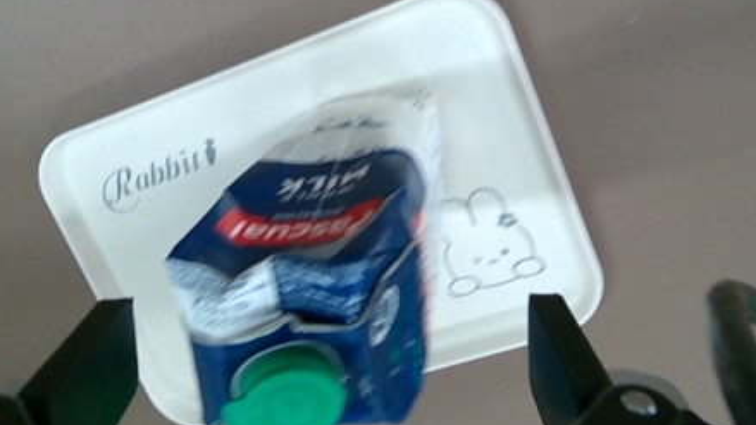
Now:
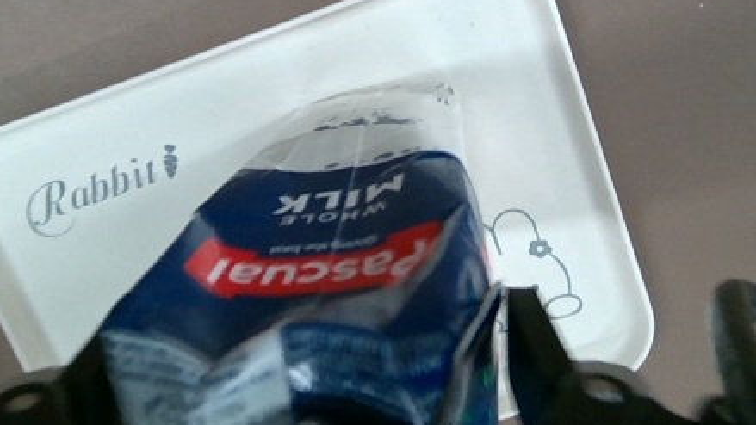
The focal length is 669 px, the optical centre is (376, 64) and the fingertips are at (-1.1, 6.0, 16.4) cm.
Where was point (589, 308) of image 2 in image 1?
[550, 270]
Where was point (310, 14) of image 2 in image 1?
[314, 36]
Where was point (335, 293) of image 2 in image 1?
[310, 243]
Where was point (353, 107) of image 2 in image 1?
[347, 110]
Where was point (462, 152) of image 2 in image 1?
[430, 145]
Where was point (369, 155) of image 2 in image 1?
[349, 151]
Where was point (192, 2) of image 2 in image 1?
[222, 28]
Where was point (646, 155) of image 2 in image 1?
[592, 144]
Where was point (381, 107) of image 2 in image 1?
[367, 111]
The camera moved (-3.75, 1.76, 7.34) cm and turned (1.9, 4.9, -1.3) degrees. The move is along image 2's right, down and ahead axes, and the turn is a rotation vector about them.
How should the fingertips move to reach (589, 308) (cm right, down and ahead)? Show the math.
Same point in image 1: (550, 270)
Lens distortion: small
Without the rotation = (550, 270) rotated by (-1.9, -4.9, 1.3) degrees = (487, 294)
Shift in x = 487 - 589 = -102 px
Pixels from centre = 487 - 376 = 111 px
Depth = (focal length * move right - pixels from centre * move ahead) / shift = (669 * (-3.75) - 111 * 7.34) / (-102) = (-2508.75 - 814.74) / (-102) = -3323.49 / (-102) = 32.6 cm
Right of the camera ≈ 10.5 cm
Down from the camera ≈ 12.0 cm
Offset = (right, down, depth) - fingertips = (10.5, 12.0, 32.6) - (-1.1, 6.0, 16.4) = (11.6, 6.0, 16.2) cm
Would closing now pinch that exact spot? no
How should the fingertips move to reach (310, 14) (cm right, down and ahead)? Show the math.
Same point in image 1: (314, 36)
Lens distortion: small
Without the rotation = (314, 36) rotated by (-1.9, -4.9, 1.3) degrees = (256, 56)
Shift in x = 256 - 310 = -54 px
Pixels from centre = 256 - 376 = -120 px
Depth = (focal length * move right - pixels from centre * move ahead) / shift = (669 * (-3.75) - (-120) * 7.34) / (-54) = (-2508.75 - (-880.8)) / (-54) = -1627.95 / (-54) = 30.1 cm
Right of the camera = (x - centre x) * depth / focal length = (310 - 376) * 30.1 / 669 = -3.0 cm
Down from the camera = (y - centre y) * depth / focal length = (14 - 64) * 30.1 / 669 = -2.2 cm
Offset = (right, down, depth) - fingertips = (-3.0, -2.2, 30.1) - (-1.1, 6.0, 16.4) = (-1.9, -8.2, 13.7) cm
Would closing now pinch that exact spot? no
